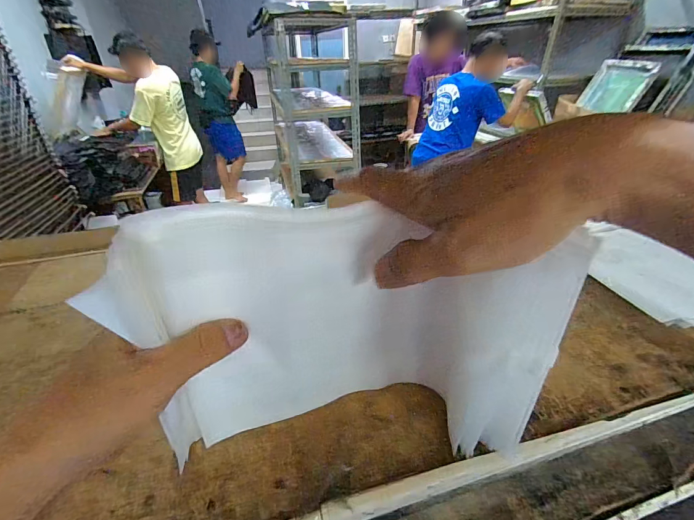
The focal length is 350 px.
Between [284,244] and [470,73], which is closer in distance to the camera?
[284,244]

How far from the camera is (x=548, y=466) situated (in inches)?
21.62

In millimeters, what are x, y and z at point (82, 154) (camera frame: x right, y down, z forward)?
(-1396, -554, 1826)

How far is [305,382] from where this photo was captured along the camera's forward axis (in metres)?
0.259

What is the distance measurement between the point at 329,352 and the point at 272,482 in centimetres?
9.4

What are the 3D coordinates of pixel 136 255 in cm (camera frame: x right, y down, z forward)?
(-10.1, -0.2, 16.6)

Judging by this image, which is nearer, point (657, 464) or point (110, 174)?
point (657, 464)

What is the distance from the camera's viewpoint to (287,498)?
0.229m

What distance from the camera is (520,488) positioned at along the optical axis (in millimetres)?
530

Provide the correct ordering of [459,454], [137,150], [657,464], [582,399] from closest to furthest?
[459,454], [582,399], [657,464], [137,150]

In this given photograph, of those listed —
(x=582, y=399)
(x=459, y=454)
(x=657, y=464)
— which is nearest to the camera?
(x=459, y=454)

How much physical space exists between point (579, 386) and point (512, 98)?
2.418 meters

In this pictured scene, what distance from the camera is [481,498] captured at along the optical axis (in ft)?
1.677

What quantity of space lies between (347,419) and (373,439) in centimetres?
2.5

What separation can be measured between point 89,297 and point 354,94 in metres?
2.636

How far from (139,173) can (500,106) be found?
244.1 cm

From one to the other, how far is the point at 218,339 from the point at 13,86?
2109 mm

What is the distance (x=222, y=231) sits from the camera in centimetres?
19.2

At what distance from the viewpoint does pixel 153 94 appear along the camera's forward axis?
239.0 centimetres

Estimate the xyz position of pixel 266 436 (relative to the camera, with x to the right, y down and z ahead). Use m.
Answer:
(-0.061, 0.135, 0.265)

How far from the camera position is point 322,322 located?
0.768ft

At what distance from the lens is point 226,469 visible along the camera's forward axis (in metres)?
0.244

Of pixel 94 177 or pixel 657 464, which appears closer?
pixel 657 464
